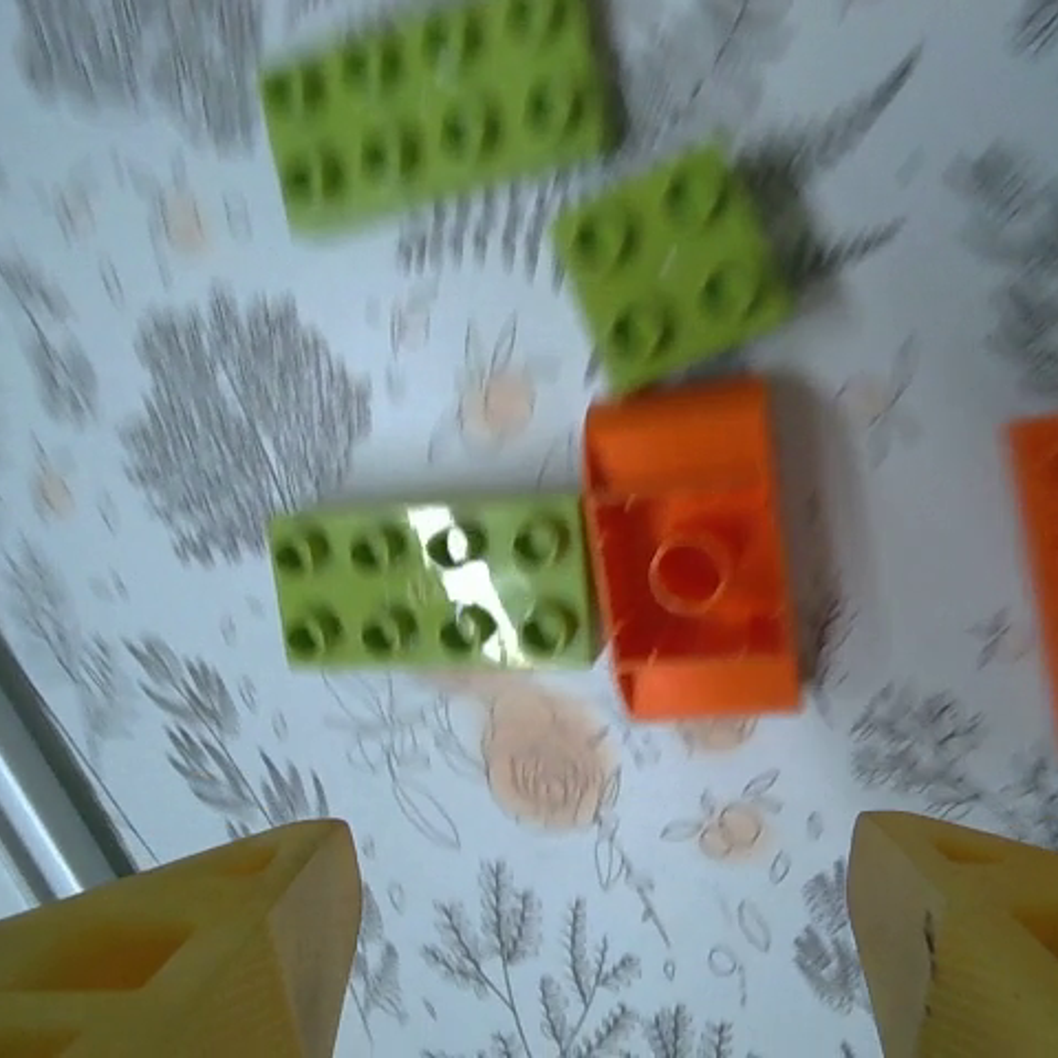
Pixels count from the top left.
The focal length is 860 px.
[request] Compared to 5.3 centimetres, is the green brick at [666, 254] wider?
[reply] nope
[request] How far into the scene is the green brick at [666, 254], counting from the camera? No need to be exact.
[reply] approximately 14 centimetres
